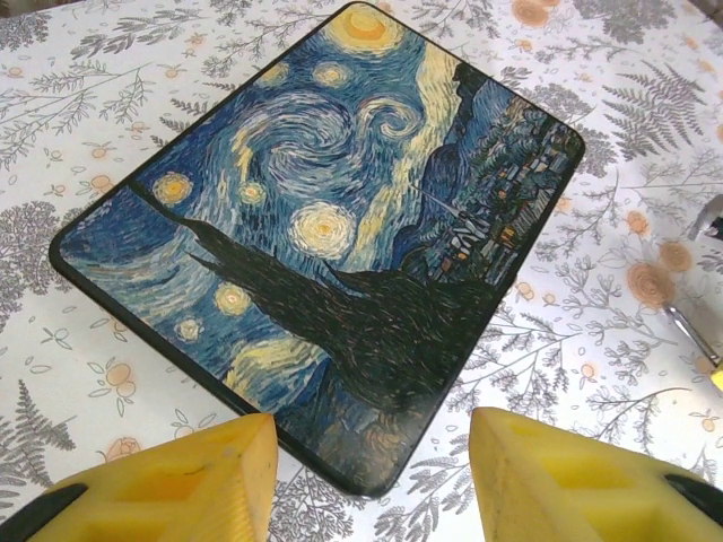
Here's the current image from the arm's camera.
Q1. How wide is the painted starry-night box, so I know how far to open the claw in centimeters? Reply in plain English.
A1. 17.6 centimeters

Q2. Estimate depth: the painted starry-night box. Give it in centimeters. Reply in plain English.
A2. Roughly 20.7 centimeters from the viewpoint.

